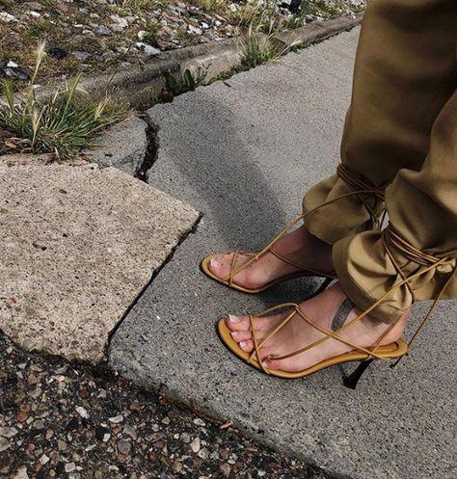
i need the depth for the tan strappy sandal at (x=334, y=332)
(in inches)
44.2 in
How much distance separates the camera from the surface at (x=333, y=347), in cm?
113.2 cm
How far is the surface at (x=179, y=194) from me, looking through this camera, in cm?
138.4 cm
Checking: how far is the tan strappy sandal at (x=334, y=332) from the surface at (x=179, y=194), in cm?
37.8 cm
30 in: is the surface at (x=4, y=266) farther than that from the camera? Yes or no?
yes
